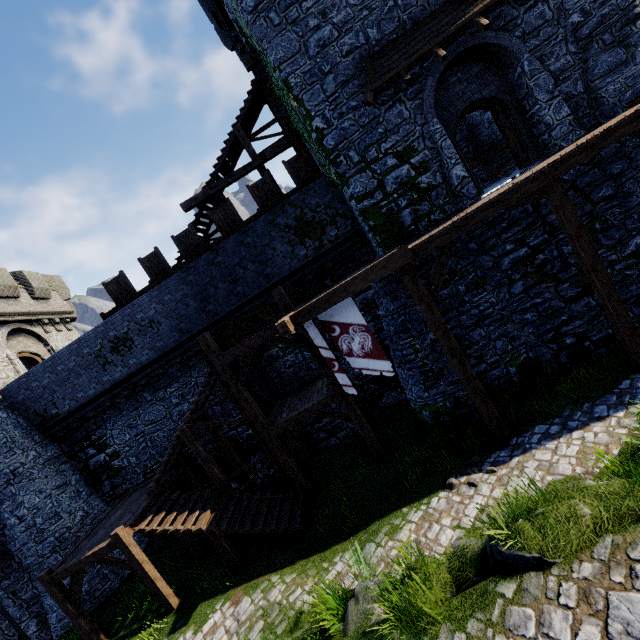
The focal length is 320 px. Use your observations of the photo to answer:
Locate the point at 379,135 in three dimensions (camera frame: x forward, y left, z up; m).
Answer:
(10.57, -1.97, 6.09)

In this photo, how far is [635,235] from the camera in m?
9.72

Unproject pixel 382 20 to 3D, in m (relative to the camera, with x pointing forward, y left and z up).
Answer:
(9.98, -1.95, 9.34)

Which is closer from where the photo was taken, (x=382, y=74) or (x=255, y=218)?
(x=382, y=74)

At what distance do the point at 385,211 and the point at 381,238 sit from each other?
90 centimetres

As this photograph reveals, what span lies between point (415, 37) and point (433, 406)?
11.5m

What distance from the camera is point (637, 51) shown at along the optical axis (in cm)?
919

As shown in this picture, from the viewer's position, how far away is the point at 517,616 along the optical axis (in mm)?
3971

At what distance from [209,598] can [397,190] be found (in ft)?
46.6

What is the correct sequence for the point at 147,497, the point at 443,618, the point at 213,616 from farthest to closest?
the point at 147,497 > the point at 213,616 > the point at 443,618

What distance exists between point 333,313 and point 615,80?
1072cm

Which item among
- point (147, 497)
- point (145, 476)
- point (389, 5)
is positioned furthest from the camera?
point (145, 476)

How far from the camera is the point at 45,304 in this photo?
799 inches

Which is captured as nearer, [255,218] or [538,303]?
[538,303]

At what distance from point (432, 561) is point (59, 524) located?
15.5m

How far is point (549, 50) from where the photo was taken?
9.66m

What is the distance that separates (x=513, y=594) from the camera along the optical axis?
419cm

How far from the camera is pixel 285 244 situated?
13.4 m

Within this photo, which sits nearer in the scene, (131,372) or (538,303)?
(538,303)

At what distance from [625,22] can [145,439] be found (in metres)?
23.1

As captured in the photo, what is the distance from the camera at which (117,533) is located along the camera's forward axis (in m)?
9.84

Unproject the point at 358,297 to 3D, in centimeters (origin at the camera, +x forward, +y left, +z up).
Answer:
(1408, -169, 99)

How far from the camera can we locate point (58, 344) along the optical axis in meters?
20.0
